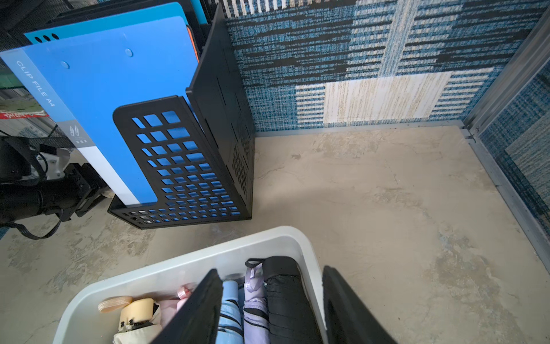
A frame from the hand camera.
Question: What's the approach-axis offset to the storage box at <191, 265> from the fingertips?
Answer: Around 9.9 centimetres

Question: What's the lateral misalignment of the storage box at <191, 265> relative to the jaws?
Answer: Left: 10.0 centimetres

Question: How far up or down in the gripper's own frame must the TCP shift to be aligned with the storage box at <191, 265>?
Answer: Down: 11.5 centimetres

